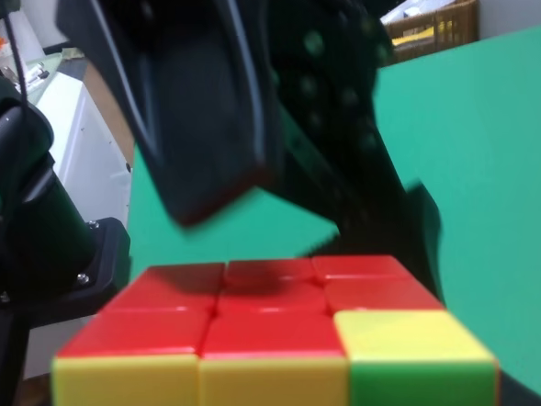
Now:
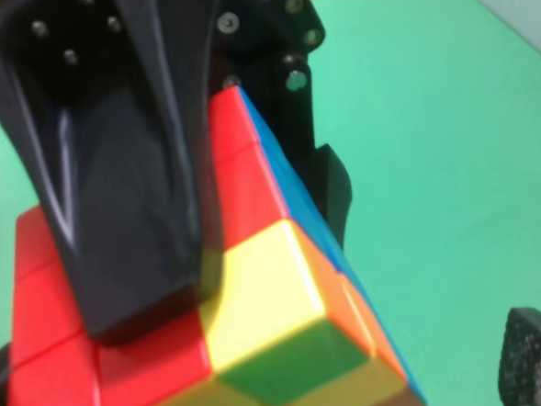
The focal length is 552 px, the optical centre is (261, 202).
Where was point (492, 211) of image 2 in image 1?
out of view
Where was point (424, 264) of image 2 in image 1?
out of view
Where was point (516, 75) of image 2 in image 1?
out of view
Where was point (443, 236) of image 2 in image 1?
out of view
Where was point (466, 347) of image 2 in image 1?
out of view
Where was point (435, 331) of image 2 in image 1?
out of view
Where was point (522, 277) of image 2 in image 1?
out of view
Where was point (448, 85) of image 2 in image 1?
out of view
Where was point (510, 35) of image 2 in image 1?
out of view
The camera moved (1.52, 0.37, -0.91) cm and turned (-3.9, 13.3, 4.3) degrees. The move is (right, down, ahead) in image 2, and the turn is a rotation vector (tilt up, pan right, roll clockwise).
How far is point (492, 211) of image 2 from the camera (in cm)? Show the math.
Same point in image 1: out of view, so can't triangulate
Depth ≈ 45.8 cm
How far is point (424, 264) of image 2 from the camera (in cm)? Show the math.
Same point in image 1: out of view, so can't triangulate
Depth ≈ 43.2 cm
